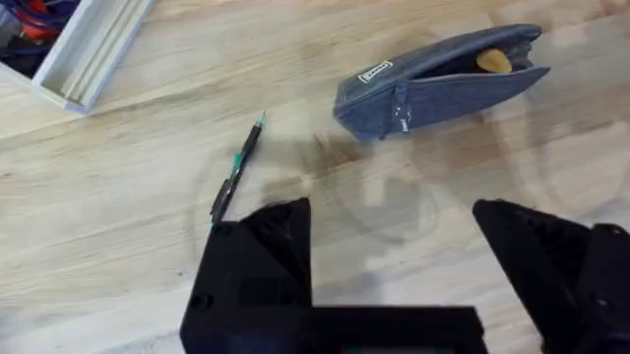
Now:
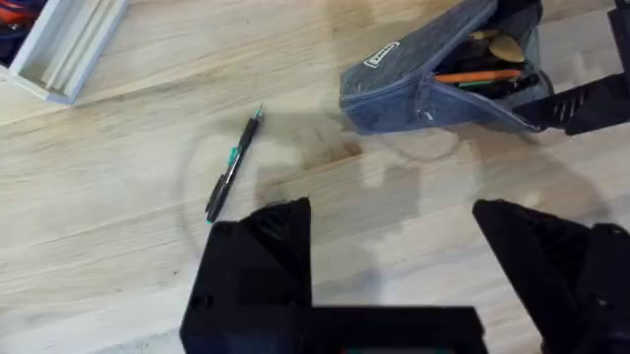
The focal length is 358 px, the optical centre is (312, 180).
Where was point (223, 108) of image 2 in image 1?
[229, 116]
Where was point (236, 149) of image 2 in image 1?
[240, 155]
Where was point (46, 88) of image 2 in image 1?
[65, 98]
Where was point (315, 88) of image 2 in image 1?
[315, 98]
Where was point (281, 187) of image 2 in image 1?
[282, 191]
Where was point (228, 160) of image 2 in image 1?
[232, 165]
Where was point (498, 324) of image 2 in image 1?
[498, 325]
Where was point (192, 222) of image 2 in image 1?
[198, 225]
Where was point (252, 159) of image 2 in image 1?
[255, 165]
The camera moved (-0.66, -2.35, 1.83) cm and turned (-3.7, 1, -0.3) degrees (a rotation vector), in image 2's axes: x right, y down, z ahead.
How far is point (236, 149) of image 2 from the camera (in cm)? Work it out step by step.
Match in image 1: (240, 155)
Lens distortion: small
Corrected for the turn = (240, 155) rotated by (3.7, -1, 0.3) degrees = (233, 131)
Shift in y = 131 - 149 = -18 px
Pixels from centre = 131 - 180 = -49 px
Depth = (focal length * move down - pixels from centre * move ahead) / shift = (358 * (-2.35) - (-49) * 1.83) / (-18) = (-841.3 - (-89.67)) / (-18) = -751.63 / (-18) = 41.8 cm
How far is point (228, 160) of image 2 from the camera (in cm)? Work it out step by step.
Match in image 1: (232, 165)
Lens distortion: small
Corrected for the turn = (232, 165) rotated by (3.7, -1, 0.3) degrees = (225, 141)
Shift in y = 141 - 160 = -19 px
Pixels from centre = 141 - 180 = -39 px
Depth = (focal length * move down - pixels from centre * move ahead) / shift = (358 * (-2.35) - (-39) * 1.83) / (-19) = (-841.3 - (-71.37)) / (-19) = -769.93 / (-19) = 40.5 cm
